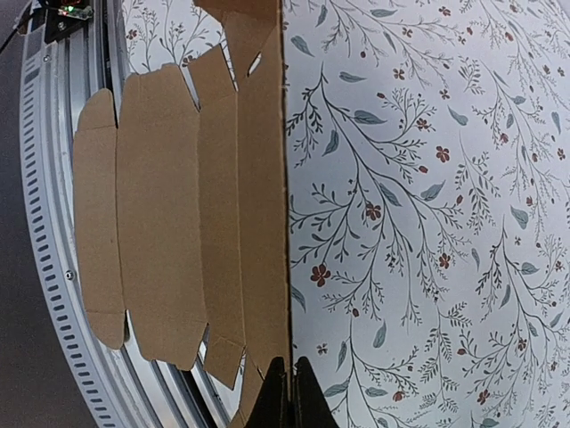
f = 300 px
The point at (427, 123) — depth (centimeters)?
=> approx. 27.4 cm
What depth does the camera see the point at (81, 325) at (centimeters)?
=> approx. 25.1 cm
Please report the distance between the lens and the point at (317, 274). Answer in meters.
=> approx. 0.262 m
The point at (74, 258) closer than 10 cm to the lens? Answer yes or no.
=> no
